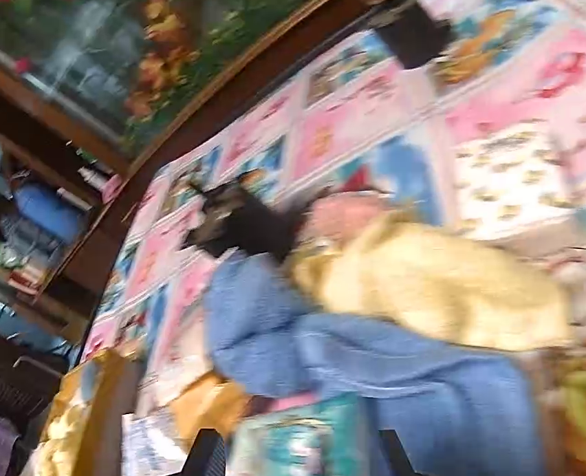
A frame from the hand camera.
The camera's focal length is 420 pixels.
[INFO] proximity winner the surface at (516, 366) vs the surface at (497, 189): the surface at (516, 366)
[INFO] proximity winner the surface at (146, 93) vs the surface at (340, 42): the surface at (340, 42)
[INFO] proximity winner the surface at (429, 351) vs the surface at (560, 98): the surface at (429, 351)
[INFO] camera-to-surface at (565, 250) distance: 159 millimetres
